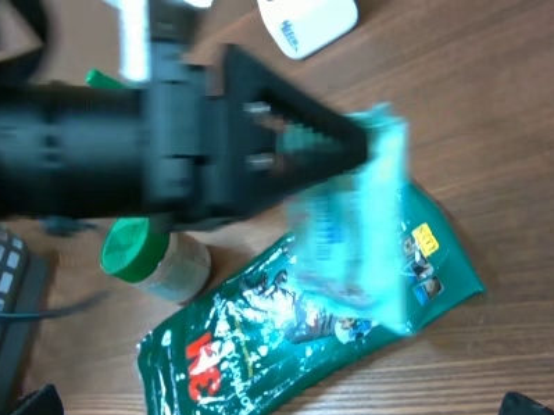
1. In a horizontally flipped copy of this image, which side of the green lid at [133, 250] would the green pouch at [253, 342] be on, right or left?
left
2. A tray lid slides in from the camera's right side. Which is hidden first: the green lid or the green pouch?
the green pouch
